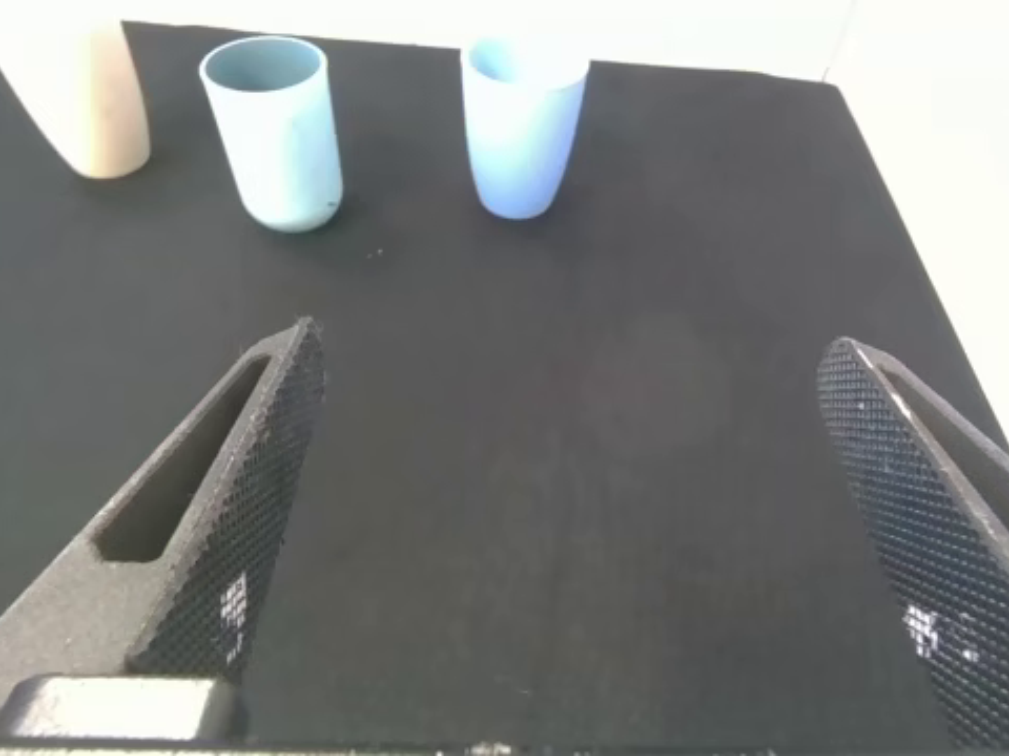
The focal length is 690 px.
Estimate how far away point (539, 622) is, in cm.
29.8
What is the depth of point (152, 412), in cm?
35.6
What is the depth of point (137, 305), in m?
0.407
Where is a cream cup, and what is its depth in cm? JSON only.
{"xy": [72, 80], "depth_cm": 42.2}
